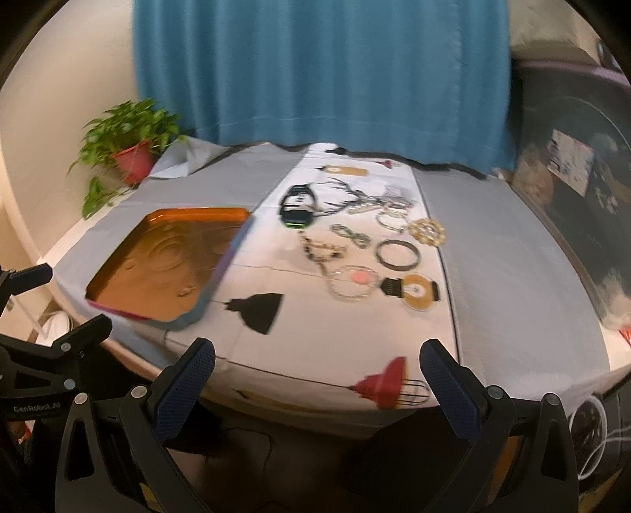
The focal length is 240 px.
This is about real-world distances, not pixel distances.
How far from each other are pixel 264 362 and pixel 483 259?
347 mm

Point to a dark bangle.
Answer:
[396, 255]

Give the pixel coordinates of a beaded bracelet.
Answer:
[351, 284]

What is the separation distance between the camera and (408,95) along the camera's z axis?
1.594ft

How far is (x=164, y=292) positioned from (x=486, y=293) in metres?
0.439

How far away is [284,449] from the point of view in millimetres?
535

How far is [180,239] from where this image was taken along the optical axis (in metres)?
0.375

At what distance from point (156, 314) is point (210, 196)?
324 millimetres

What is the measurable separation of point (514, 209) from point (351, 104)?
1.674ft

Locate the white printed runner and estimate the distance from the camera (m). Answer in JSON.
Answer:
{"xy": [316, 316], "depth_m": 0.258}

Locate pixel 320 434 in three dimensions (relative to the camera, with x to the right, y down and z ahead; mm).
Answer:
(13, 473, 568)

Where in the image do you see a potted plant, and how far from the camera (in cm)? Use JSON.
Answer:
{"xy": [126, 146], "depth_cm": 52.7}

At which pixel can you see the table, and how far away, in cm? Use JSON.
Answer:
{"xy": [513, 253], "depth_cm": 33.0}

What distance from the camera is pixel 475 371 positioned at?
0.637ft

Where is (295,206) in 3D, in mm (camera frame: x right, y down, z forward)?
(-38, -112, 438)

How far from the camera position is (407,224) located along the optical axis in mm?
390

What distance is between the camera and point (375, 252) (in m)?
0.336

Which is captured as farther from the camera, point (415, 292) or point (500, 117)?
point (500, 117)

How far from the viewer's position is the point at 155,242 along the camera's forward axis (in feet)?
1.223

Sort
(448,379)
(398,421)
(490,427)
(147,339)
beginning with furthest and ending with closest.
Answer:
1. (147,339)
2. (398,421)
3. (448,379)
4. (490,427)

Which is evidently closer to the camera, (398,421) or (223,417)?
(398,421)

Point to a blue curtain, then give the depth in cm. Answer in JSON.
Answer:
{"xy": [323, 71], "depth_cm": 54.2}

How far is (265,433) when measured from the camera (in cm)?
56.8
